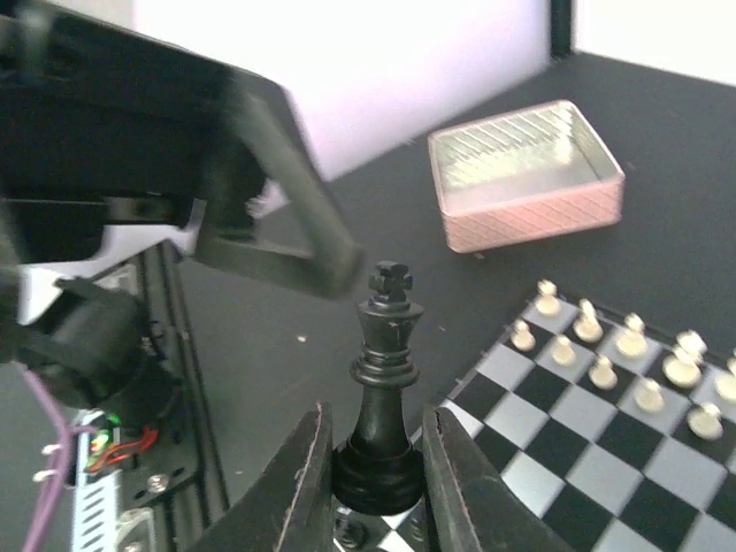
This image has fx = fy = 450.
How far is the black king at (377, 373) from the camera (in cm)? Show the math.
Real span ≈ 4.3 cm
Endpoints: (377, 263), (377, 515)
Span in the image = 515 − 263 = 252 px
Distance = focal length × real span / span in the image = 450 × 4.3 / 252 = 7.7 cm
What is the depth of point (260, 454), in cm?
37.6
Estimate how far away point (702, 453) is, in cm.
26.9
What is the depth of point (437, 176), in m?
0.508
